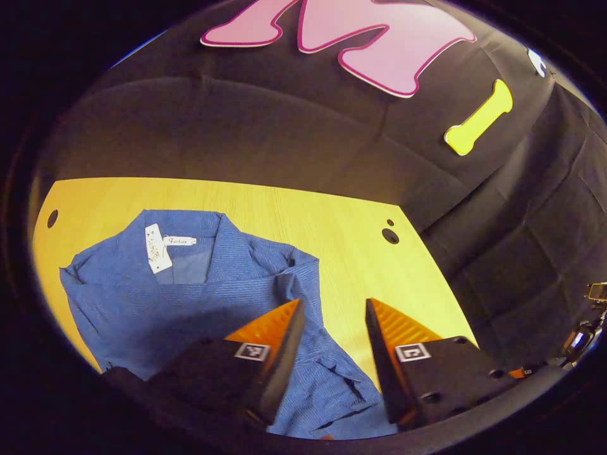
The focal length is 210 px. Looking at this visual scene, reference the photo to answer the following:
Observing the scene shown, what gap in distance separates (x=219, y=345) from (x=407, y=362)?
81 mm

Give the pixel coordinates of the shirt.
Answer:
[181, 297]

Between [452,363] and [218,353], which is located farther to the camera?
[218,353]

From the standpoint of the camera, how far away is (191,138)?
0.250 meters

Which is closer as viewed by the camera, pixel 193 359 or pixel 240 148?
pixel 193 359

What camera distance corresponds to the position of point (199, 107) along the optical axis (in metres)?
0.204

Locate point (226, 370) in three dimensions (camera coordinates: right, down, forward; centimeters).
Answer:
(-3.3, 6.2, 5.6)

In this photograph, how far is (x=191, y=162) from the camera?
291mm

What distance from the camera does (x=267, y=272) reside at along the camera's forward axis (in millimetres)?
287

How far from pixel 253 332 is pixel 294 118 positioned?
293mm

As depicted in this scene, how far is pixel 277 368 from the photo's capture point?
63 mm

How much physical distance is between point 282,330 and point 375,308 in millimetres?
63

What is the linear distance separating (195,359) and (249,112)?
29.7cm

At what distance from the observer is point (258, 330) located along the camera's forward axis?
95 millimetres

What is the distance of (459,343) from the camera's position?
5.5 cm

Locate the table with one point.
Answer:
[346,240]

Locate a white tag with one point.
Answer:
(157,247)

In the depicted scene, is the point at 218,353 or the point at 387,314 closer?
the point at 218,353

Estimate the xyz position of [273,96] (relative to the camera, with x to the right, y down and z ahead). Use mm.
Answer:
(-48, -197, 215)

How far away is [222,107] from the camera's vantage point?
0.214 m
